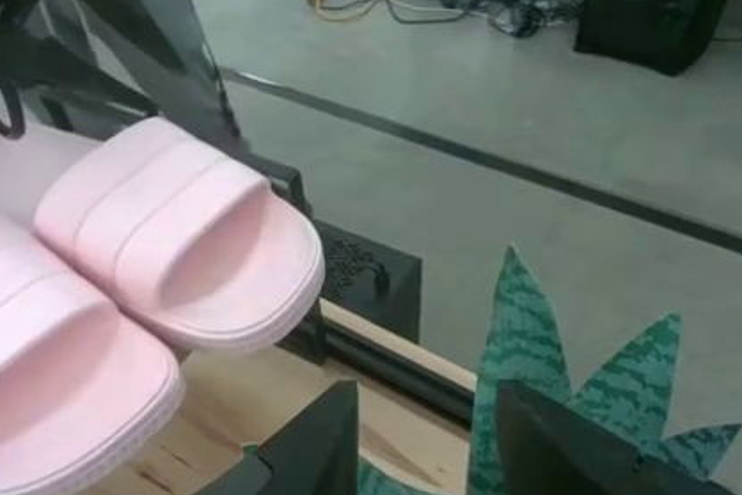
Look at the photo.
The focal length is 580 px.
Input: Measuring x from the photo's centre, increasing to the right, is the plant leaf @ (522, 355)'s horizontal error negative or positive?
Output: Positive.
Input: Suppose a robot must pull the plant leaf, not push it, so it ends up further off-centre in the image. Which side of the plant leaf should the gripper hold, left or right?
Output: Right.
